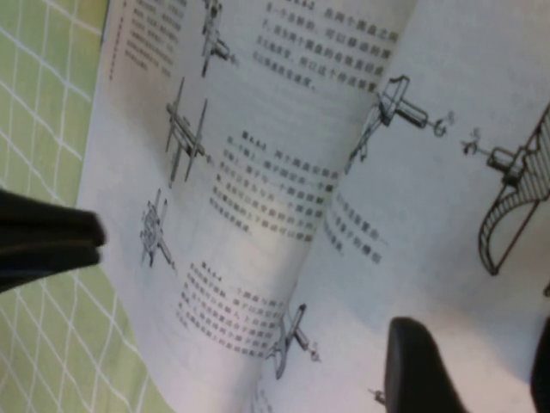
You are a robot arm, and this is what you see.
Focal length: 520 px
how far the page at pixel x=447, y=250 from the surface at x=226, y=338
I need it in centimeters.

10.5

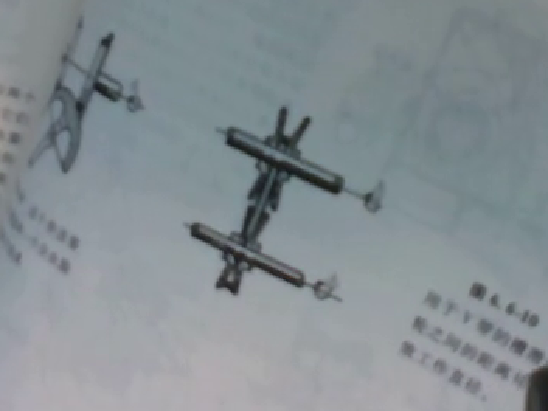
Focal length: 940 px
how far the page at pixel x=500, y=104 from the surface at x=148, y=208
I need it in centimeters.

7.0

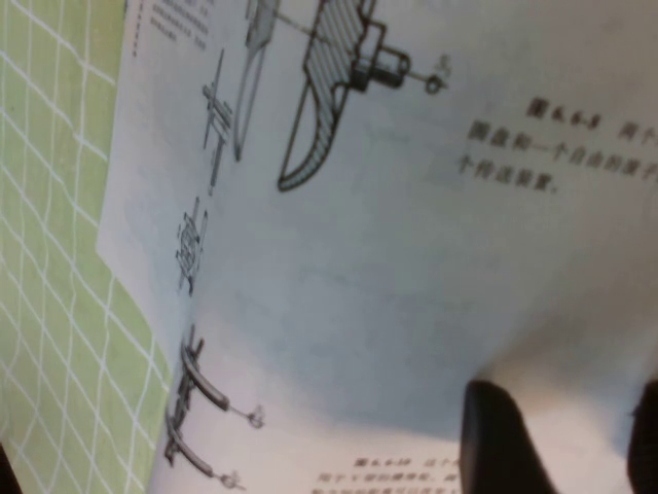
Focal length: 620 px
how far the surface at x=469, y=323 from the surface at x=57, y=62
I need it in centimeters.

32.0

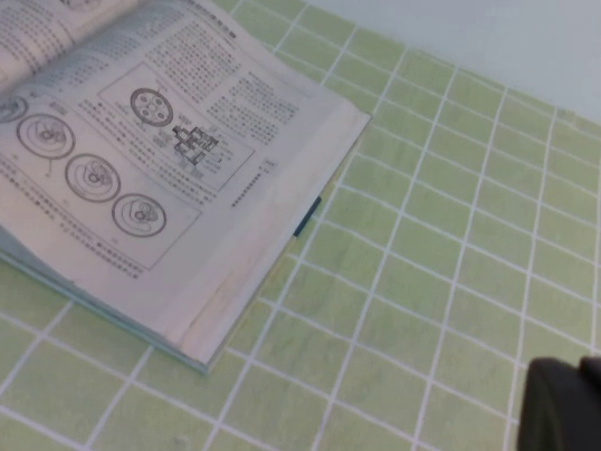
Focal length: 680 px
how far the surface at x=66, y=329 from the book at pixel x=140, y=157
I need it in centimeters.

11.7

